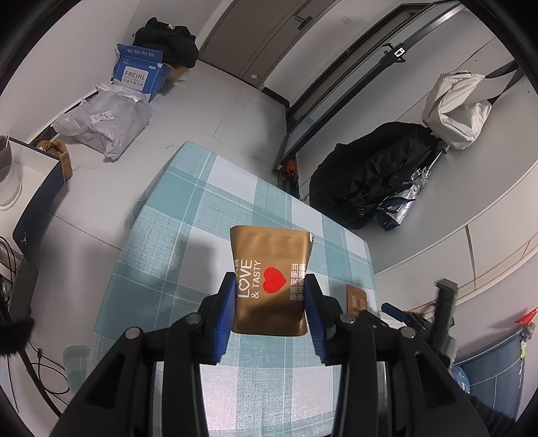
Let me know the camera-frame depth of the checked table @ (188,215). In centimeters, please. Around 22.2 cm.
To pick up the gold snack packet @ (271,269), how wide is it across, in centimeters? It's about 3.6 cm across.
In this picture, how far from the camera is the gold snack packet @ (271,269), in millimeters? The gold snack packet @ (271,269) sits about 108 mm away.
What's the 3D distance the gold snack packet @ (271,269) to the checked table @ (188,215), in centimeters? 15.1 cm or so.
